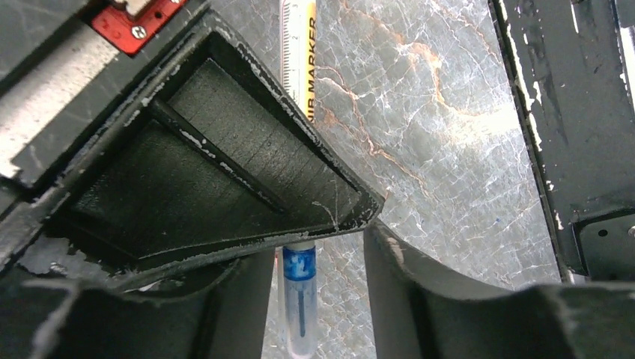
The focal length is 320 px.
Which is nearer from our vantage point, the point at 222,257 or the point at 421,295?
the point at 421,295

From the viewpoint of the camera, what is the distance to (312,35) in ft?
0.354

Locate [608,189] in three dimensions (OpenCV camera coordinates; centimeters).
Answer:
(21.4, 0.7, 24.0)

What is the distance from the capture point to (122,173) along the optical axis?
3.10 inches

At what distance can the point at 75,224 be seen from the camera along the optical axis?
0.247 ft

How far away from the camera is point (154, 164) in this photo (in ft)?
0.268

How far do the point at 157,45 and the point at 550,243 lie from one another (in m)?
0.309

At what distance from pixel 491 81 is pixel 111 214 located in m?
0.251

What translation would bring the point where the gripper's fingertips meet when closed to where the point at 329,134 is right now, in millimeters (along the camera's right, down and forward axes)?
(8, -57, 127)

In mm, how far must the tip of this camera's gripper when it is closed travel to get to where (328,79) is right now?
151

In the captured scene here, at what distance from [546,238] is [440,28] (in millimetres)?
189

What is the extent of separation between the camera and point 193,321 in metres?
0.056

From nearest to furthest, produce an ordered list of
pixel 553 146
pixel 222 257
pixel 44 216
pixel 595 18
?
pixel 44 216, pixel 222 257, pixel 595 18, pixel 553 146

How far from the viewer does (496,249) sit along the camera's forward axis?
0.906 ft

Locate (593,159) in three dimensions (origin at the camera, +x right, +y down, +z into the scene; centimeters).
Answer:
(20.0, -1.5, 23.7)

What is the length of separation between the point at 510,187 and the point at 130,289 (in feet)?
0.880

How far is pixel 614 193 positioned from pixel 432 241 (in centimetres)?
13.7

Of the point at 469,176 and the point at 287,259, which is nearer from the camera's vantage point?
the point at 287,259

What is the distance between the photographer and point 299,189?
0.100 m

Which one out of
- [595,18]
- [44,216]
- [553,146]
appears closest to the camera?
[44,216]

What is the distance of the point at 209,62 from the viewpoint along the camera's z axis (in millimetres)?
83

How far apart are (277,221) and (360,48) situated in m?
0.193

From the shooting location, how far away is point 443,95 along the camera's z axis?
0.811ft

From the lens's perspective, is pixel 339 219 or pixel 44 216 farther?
pixel 339 219

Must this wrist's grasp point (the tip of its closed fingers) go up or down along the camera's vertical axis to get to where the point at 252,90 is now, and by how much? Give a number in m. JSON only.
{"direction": "up", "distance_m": 0.043}

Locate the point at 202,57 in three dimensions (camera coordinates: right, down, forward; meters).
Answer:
(-0.029, -0.030, 0.079)

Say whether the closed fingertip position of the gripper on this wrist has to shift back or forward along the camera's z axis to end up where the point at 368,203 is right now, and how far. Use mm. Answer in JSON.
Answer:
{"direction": "back", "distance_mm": 36}
